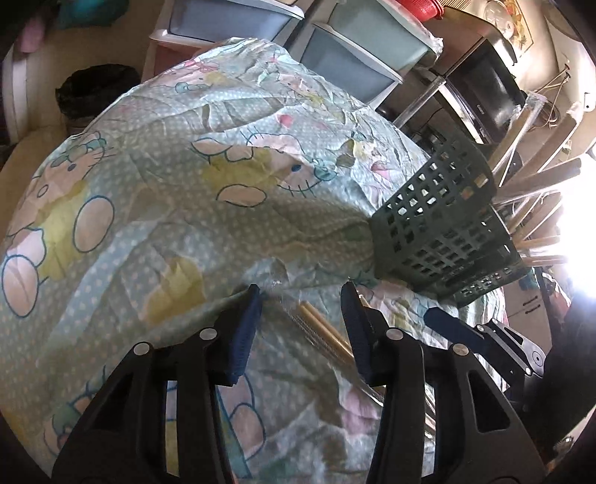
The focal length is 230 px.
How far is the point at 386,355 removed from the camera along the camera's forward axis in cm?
6.9

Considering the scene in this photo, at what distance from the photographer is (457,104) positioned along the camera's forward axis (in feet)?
1.777

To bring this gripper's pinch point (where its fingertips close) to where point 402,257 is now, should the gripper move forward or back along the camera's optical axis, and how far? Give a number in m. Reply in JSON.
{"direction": "forward", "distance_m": 0.030}

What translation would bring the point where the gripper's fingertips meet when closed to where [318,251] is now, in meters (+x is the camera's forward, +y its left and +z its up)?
(0.024, -0.015, 0.025)

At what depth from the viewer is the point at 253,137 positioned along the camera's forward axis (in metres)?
0.183

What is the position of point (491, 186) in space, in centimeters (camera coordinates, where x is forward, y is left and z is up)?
(10.1, -11.9, 3.1)

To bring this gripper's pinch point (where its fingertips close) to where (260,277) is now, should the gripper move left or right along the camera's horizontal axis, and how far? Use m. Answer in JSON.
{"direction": "left", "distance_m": 0.019}

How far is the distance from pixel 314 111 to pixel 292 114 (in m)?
0.054

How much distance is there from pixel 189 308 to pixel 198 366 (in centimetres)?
4.0

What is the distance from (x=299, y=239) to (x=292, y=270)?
2.5 centimetres

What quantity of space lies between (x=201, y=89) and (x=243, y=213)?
16.3 centimetres

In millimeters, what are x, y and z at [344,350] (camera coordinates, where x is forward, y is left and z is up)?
(121, -28, -66)

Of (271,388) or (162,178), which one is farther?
(162,178)

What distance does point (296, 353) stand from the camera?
109 millimetres

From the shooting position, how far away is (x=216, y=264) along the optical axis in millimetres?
114

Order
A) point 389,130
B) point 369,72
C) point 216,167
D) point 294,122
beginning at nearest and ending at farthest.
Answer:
point 216,167 < point 294,122 < point 389,130 < point 369,72

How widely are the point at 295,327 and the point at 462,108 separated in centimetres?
88.2

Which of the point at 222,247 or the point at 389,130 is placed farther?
the point at 389,130

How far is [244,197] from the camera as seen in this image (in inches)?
5.65

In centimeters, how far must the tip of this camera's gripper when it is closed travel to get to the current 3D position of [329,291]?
2.3

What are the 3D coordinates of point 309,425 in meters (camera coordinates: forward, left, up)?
(0.091, -0.006, -0.099)

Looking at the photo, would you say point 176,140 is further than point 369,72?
No

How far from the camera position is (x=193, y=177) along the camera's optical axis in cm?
13.0

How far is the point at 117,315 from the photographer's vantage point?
0.074 meters

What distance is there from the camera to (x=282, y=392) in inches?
3.77

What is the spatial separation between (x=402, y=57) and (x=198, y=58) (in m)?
0.555

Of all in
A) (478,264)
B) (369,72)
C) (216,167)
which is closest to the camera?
(216,167)
